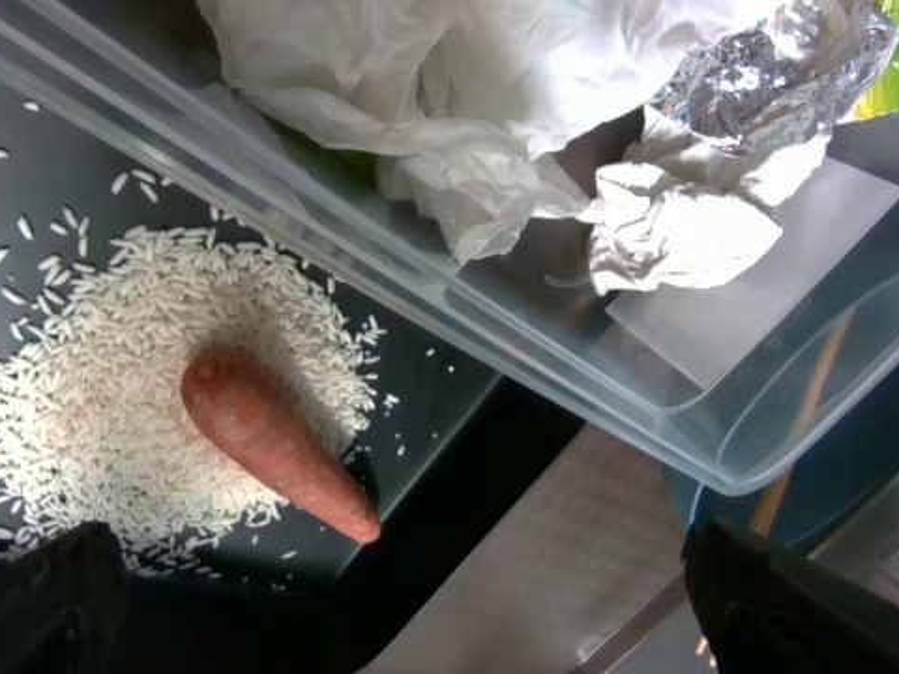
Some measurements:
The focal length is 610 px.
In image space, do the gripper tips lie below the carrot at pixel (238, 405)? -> yes
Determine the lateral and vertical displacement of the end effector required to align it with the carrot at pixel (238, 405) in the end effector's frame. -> left 47 millimetres, then down 25 millimetres
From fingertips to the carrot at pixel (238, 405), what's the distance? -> 98 millimetres
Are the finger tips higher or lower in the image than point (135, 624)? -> higher
